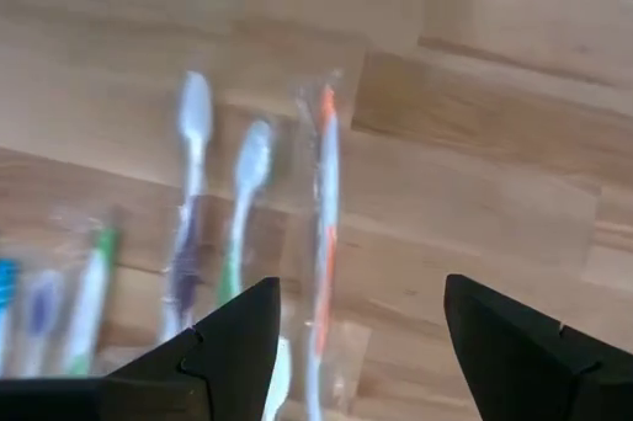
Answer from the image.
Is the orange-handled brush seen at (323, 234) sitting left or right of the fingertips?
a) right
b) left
b)
